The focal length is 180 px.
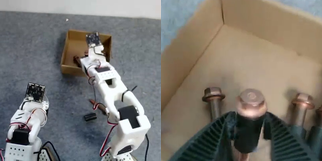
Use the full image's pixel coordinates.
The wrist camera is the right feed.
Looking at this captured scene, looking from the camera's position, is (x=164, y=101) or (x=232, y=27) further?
(x=232, y=27)

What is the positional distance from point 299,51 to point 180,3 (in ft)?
0.52

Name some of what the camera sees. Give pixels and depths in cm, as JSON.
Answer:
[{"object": "cardboard box", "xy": [289, 23], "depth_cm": 16.3}, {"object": "black sleeve", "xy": [249, 124], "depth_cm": 10.5}]

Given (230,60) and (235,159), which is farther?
(230,60)

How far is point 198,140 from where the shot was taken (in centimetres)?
9.4

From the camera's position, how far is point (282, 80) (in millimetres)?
180

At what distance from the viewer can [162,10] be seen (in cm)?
22.4

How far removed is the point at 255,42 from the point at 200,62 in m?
0.06

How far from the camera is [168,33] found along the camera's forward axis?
21.0 cm

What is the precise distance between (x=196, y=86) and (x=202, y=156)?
99 mm

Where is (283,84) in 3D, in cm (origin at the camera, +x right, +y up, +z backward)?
(4.2, -0.4, -17.8)

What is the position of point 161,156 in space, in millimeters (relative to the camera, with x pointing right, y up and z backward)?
(-50, -48, -113)

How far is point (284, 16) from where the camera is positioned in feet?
0.52

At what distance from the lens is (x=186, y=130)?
16.1 centimetres

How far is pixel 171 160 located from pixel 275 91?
0.384 ft

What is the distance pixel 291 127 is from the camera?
0.484 feet

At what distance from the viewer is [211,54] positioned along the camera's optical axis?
19.2 cm

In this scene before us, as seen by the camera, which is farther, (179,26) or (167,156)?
(179,26)
